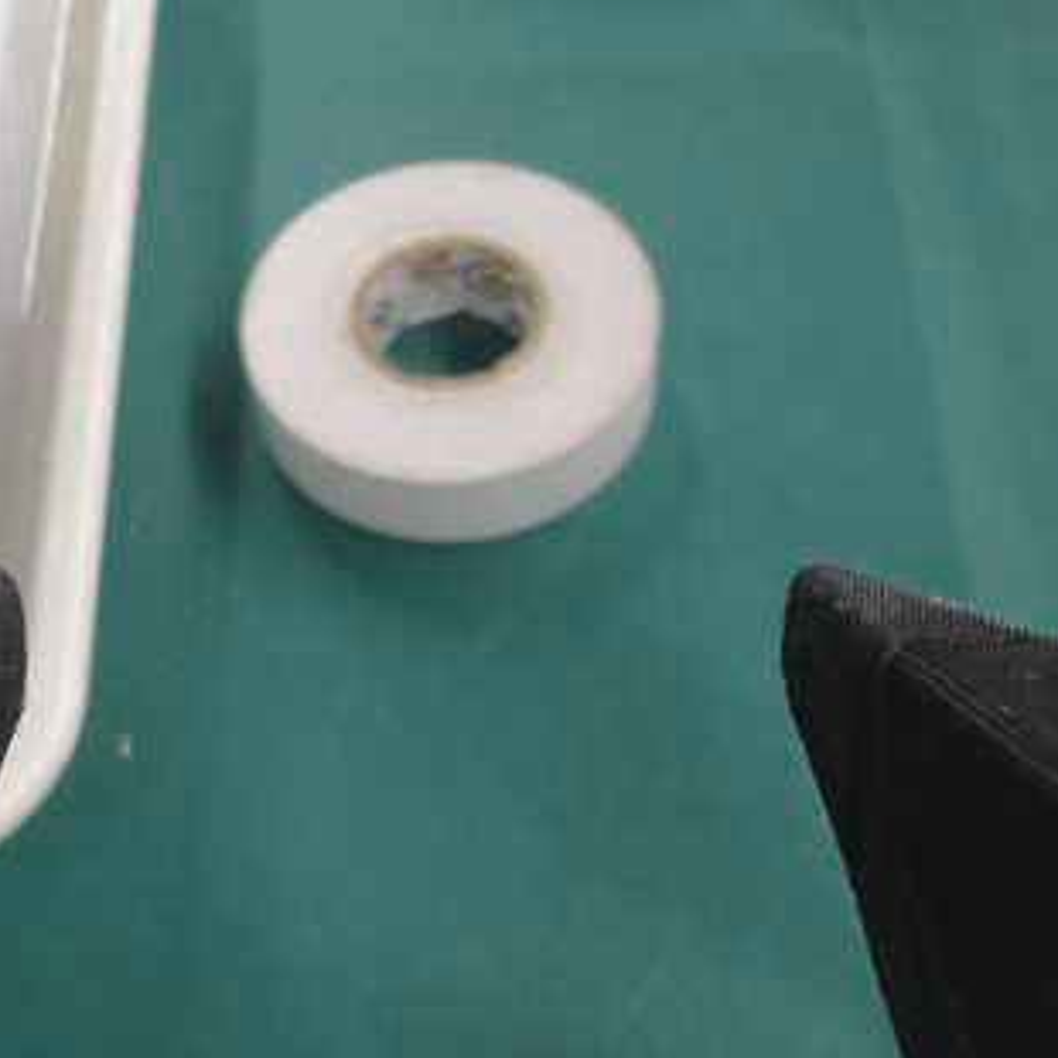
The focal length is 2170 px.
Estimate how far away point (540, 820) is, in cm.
35.5
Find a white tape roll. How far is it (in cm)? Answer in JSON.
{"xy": [489, 267], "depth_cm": 40.4}
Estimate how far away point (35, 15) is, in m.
0.474
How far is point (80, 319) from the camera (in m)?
0.370
